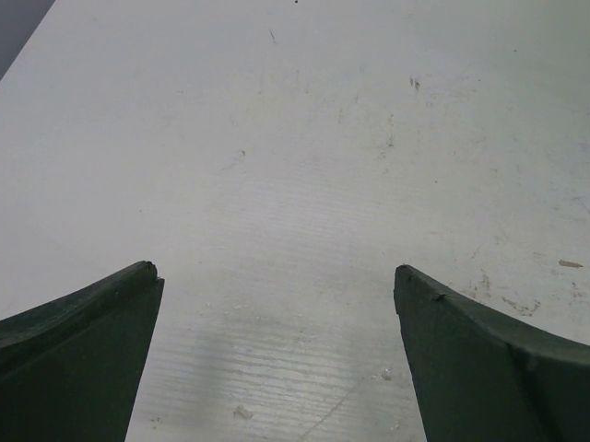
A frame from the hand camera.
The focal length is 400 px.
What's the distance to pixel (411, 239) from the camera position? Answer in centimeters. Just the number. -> 23.1
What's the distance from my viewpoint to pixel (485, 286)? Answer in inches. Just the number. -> 8.5
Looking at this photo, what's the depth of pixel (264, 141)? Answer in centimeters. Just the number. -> 26.6
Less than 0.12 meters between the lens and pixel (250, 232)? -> no
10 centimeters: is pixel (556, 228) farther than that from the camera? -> yes
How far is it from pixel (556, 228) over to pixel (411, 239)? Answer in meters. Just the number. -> 0.086
